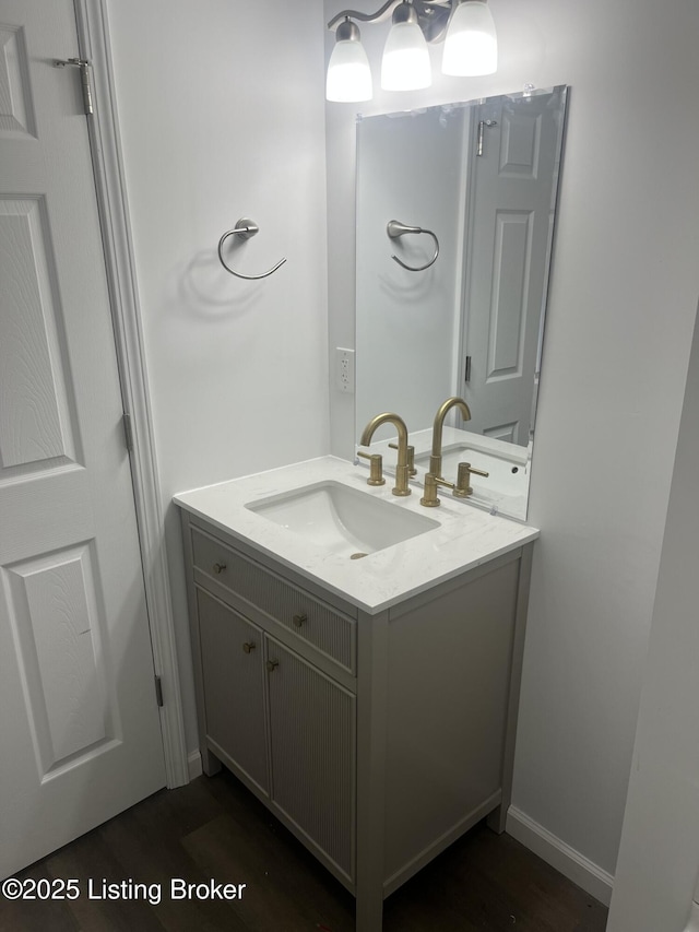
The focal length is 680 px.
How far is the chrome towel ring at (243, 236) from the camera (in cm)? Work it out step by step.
Endpoints: (227, 230), (268, 278)
Actual span: about 16.3 cm
Span in the image = sqrt((268 - 227)^2 + (278 - 230)^2) = 63 px
Distance from the camera = focal length * actual span / span in the image = 680 * 16.3 / 63 = 175.9 cm
